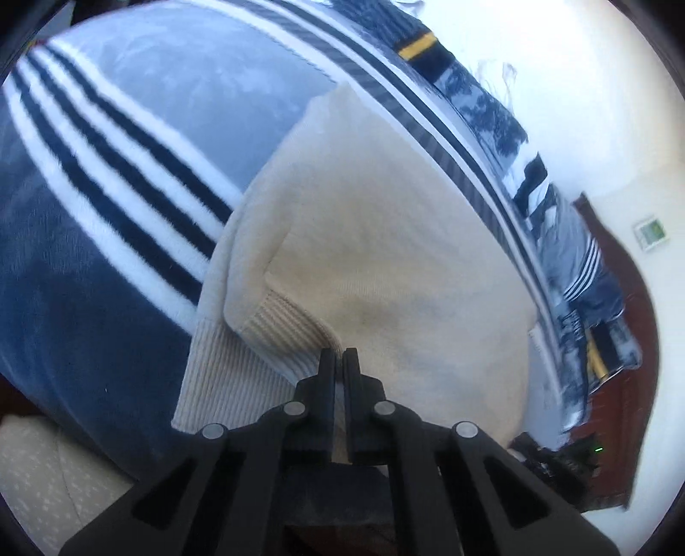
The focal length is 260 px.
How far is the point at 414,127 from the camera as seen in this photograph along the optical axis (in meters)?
0.382

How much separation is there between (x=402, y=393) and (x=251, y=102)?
0.885ft

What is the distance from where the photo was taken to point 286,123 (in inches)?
7.77

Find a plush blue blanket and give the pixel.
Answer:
(86, 325)

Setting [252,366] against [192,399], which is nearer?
[192,399]

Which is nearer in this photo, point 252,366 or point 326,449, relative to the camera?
point 326,449

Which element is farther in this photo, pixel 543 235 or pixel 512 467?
pixel 543 235

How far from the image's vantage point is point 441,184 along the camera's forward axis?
293 millimetres

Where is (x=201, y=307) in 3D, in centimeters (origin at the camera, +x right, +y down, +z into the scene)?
(-6.9, 1.1, 11.9)

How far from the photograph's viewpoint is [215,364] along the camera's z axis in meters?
0.115

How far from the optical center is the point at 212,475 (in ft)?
0.151

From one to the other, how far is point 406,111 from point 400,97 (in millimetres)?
56

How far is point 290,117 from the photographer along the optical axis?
203 millimetres

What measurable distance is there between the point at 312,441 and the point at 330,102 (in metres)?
0.290

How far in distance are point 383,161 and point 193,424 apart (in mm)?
259

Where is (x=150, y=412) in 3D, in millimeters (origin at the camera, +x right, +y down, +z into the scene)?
(-92, 61, 92)

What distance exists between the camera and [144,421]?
0.089 meters

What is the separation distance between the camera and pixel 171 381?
0.103m
